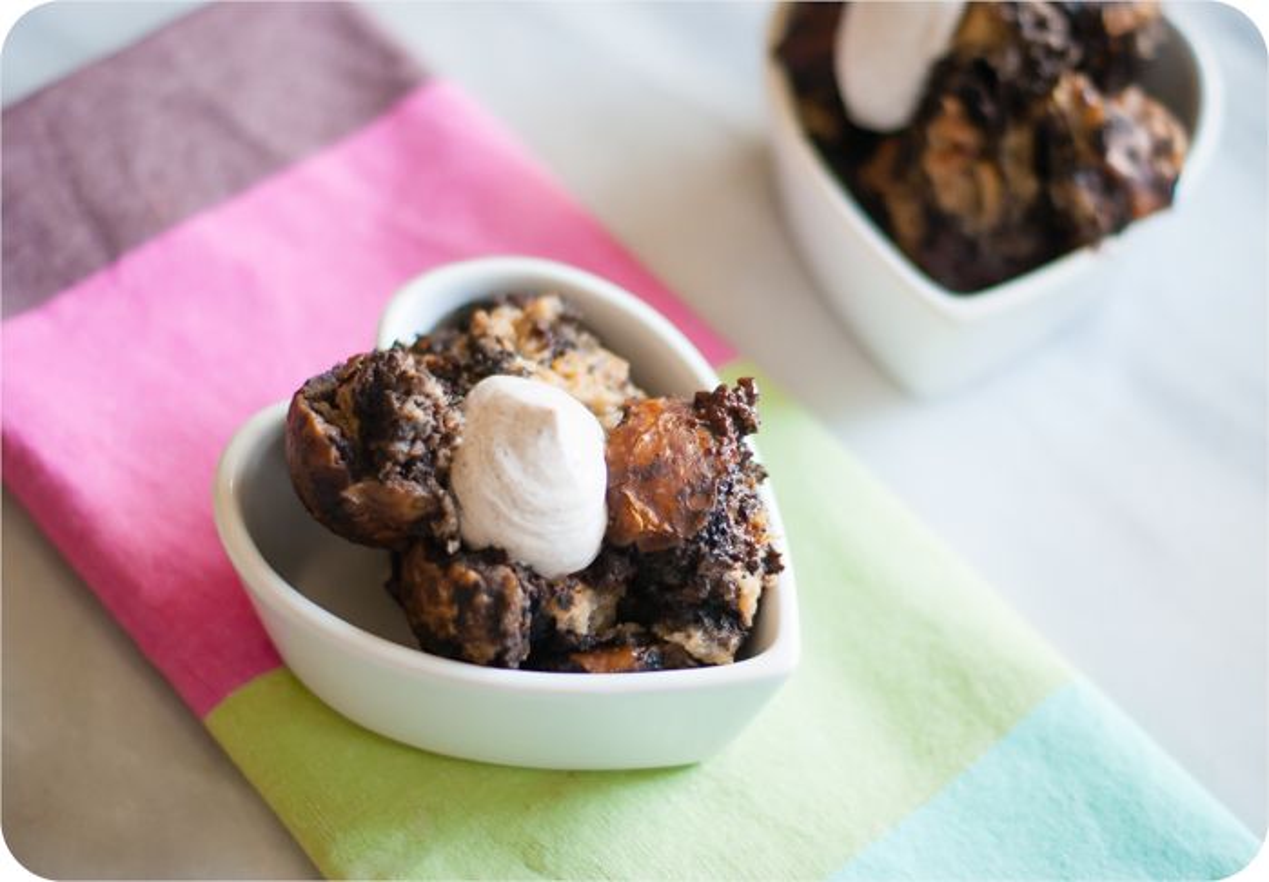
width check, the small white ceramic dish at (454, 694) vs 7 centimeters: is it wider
Yes
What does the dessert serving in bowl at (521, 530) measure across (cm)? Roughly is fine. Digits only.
10
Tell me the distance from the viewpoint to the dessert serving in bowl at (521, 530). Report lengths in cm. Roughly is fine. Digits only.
36
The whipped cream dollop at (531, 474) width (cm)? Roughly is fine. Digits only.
3
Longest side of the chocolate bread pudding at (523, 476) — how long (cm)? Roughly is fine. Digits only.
9
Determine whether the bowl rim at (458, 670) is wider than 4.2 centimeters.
Yes
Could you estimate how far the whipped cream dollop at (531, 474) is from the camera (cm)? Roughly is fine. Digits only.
36
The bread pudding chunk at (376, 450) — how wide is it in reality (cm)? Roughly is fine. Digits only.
3
